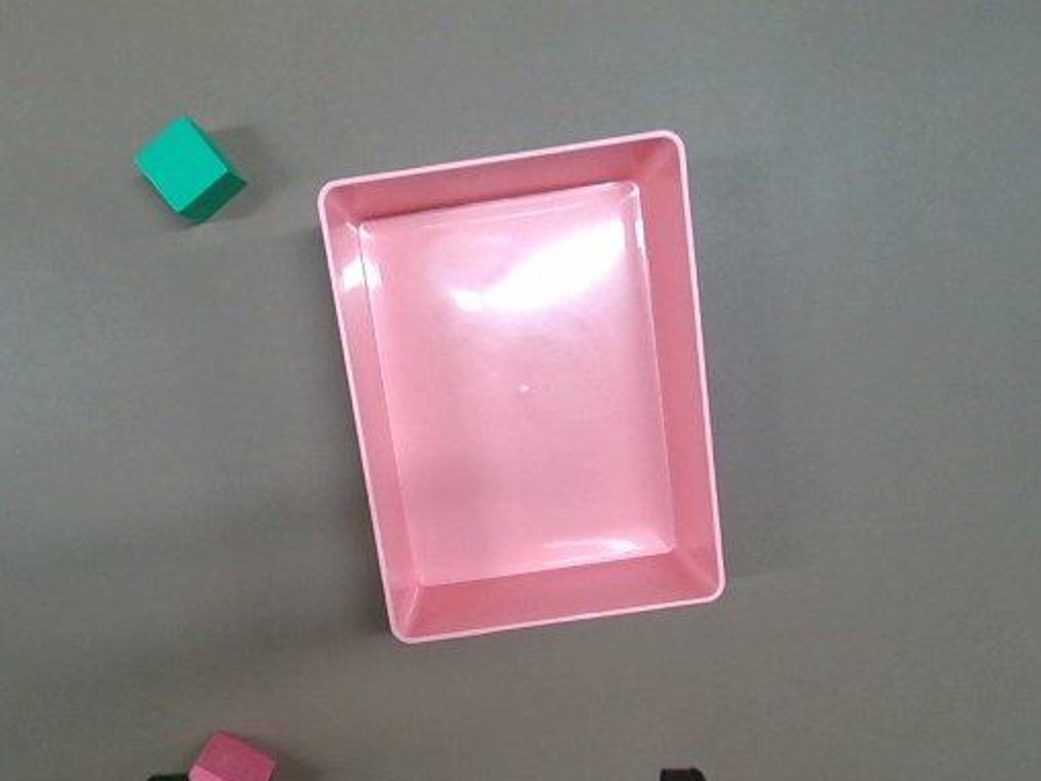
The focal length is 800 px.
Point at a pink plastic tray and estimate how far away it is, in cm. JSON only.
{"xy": [519, 300], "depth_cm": 61.9}
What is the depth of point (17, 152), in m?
0.599
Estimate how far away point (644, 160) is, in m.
0.556
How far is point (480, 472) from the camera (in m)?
0.648
